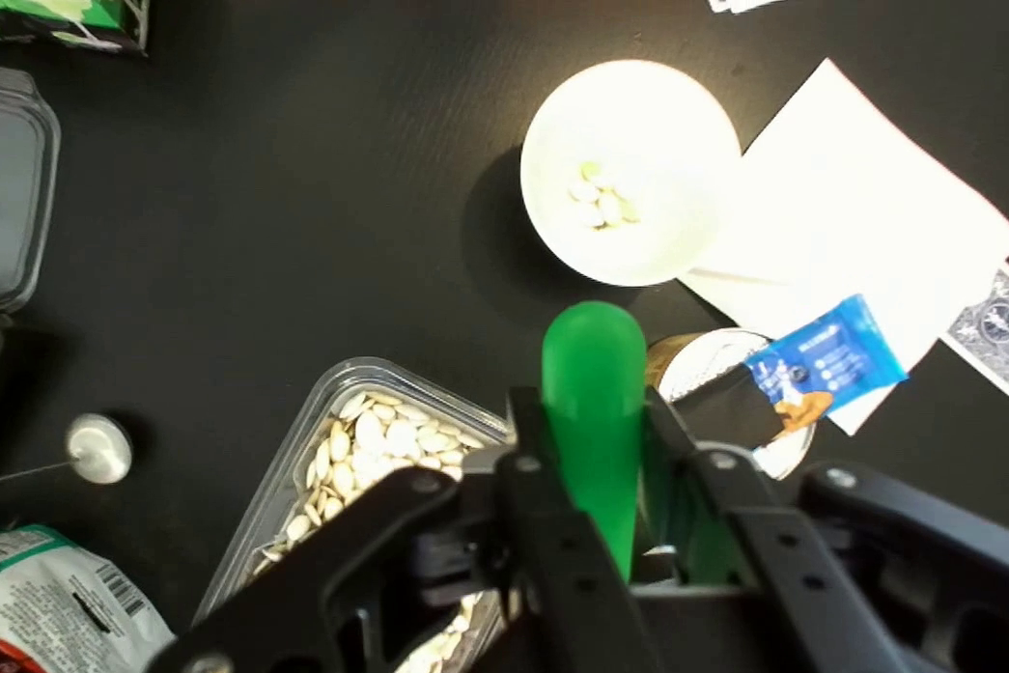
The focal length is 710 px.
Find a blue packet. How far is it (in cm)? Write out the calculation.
Position in the image: (830, 363)
Edge pixels: (769, 399), (882, 335)
Apparent size = sqrt((882 - 769)^2 + (399 - 335)^2) = 130 px
Physical size ≈ 6.5 cm
Distance = focal length * physical size / apparent size = 710 * 6.5 / 130 = 35.5 cm
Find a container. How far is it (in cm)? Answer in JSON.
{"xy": [359, 375], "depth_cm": 35.0}
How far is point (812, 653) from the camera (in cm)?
7.5
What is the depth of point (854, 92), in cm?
43.3
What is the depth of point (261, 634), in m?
0.087
